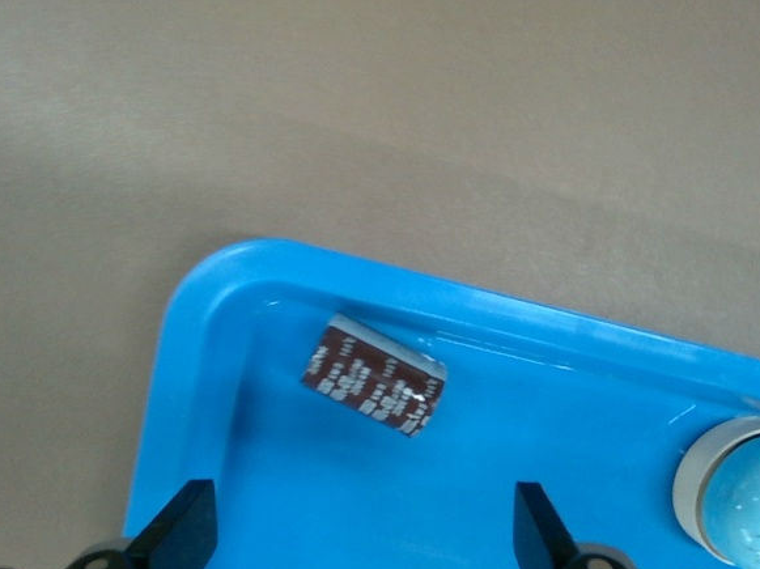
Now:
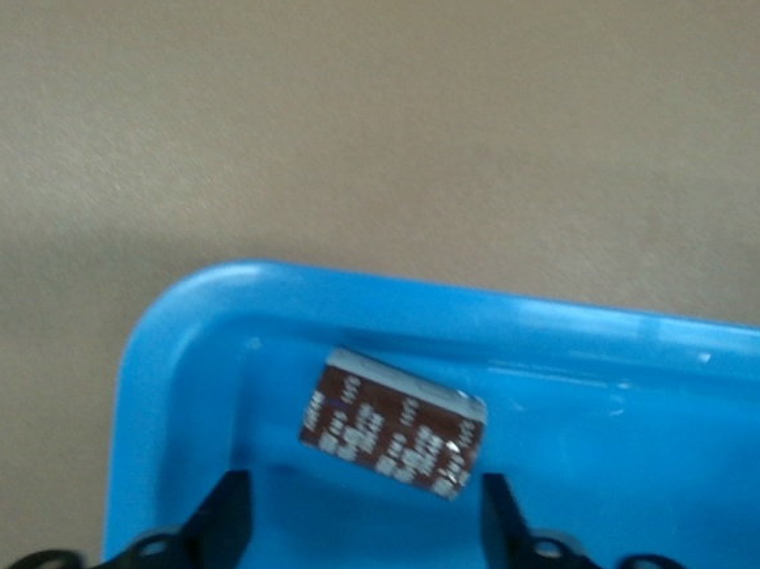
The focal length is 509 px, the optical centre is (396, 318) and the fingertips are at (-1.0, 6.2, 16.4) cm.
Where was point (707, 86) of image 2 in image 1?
[642, 141]
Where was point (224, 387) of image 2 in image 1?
[242, 336]
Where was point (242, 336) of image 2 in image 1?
[264, 297]
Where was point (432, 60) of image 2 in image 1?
[433, 90]
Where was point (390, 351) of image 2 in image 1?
[378, 320]
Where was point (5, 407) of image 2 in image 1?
[45, 334]
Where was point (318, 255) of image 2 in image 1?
[323, 236]
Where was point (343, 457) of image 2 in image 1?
[334, 397]
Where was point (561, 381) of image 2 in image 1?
[507, 355]
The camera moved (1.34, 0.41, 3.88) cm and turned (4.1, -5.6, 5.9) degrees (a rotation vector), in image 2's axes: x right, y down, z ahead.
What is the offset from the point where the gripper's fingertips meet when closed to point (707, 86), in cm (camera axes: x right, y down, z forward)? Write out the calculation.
In image 1: (642, 141)
Lens distortion: small
Without the rotation = (642, 141) rotated by (-4.1, 5.6, -5.9) degrees = (681, 146)
Disparity in y = 146 - 86 = 60 px
Pixels from centre = 146 - 318 = -172 px
Depth = (focal length * move down - pixels from centre * move ahead) / disparity = (509 * 0.41 - (-172) * 3.88) / 60 = (208.69 - (-667.36)) / 60 = 876.05 / 60 = 14.6 cm
Right of the camera = (x - centre x) * depth / focal length = (707 - 396) * 14.6 / 509 = 8.9 cm
Down from the camera = (y - centre y) * depth / focal length = (86 - 318) * 14.6 / 509 = -6.7 cm
Offset = (right, down, depth) - fingertips = (8.9, -6.7, 14.6) - (-1.0, 6.2, 16.4) = (9.9, -12.9, -1.8) cm
Would the fingertips close on that exact spot? no
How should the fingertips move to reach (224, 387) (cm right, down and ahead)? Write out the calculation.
In image 1: (242, 336)
Lens distortion: small
Without the rotation = (242, 336) rotated by (-4.1, 5.6, -5.9) degrees = (299, 385)
Disparity in x = 299 - 224 = 75 px
Pixels from centre = 299 - 396 = -97 px
Depth = (focal length * move right - pixels from centre * move ahead) / disparity = (509 * 1.34 - (-97) * 3.88) / 75 = (682.06 - (-376.36)) / 75 = 1058.42 / 75 = 14.1 cm
Right of the camera = (x - centre x) * depth / focal length = (224 - 396) * 14.1 / 509 = -4.8 cm
Down from the camera = (y - centre y) * depth / focal length = (387 - 318) * 14.1 / 509 = 1.9 cm
Offset = (right, down, depth) - fingertips = (-4.8, 1.9, 14.1) - (-1.0, 6.2, 16.4) = (-3.8, -4.3, -2.3) cm
Would the fingertips close on that exact spot? no
